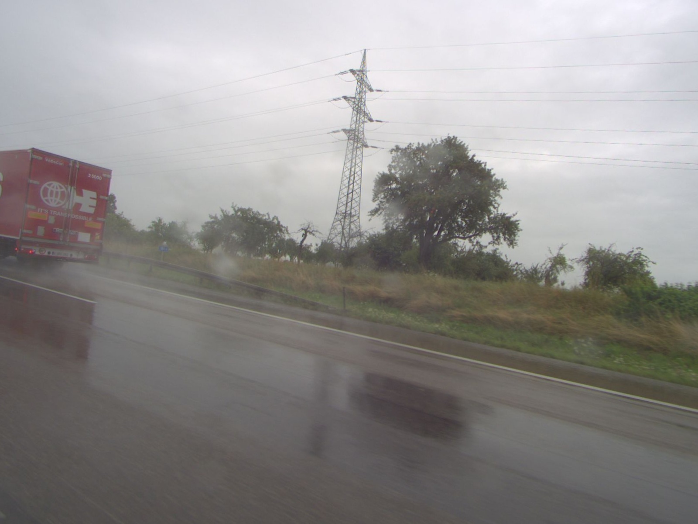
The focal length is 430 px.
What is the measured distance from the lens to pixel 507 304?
55.7 feet

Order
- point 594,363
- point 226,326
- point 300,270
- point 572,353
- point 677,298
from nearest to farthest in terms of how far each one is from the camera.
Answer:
point 226,326, point 594,363, point 572,353, point 677,298, point 300,270

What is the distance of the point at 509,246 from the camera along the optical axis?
39.4 metres

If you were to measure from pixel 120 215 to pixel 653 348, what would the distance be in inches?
726

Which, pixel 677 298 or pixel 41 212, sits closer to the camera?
pixel 41 212

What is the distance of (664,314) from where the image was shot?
14.6 metres

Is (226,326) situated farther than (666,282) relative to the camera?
No

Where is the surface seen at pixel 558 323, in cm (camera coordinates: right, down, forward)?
(744, 210, 1501)

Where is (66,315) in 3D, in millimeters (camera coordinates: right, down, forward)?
(-9472, 1723, 14708)

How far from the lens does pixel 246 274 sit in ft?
75.1

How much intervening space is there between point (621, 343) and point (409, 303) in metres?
7.72

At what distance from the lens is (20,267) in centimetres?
1246

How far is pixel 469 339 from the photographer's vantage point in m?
13.1

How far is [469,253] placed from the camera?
202ft

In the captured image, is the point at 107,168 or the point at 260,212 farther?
the point at 260,212

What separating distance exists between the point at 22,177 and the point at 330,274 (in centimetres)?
1297

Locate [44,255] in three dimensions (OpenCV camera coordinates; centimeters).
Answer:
(-983, -21, 1424)

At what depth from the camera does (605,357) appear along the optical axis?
42.4ft

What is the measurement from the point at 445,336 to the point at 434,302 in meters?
4.06

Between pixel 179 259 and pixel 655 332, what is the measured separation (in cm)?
2336

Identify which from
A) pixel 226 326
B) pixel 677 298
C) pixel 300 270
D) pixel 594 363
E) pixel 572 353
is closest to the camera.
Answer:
pixel 226 326

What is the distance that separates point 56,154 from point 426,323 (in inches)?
514

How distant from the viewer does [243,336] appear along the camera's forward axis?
8187 millimetres
